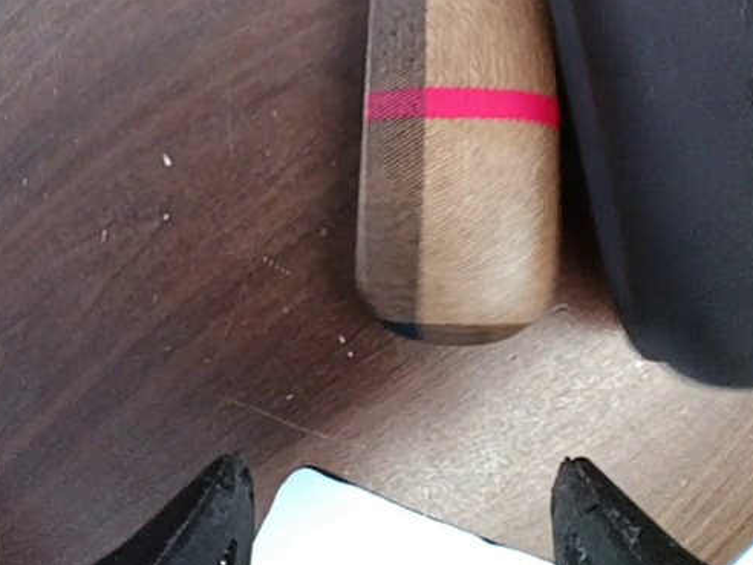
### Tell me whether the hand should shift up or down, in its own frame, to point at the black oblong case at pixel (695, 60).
up

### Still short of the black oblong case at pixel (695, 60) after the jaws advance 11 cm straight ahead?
no

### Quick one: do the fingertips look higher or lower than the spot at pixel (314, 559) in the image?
higher

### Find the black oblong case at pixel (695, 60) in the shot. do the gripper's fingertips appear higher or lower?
lower

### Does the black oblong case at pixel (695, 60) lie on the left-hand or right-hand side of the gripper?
right

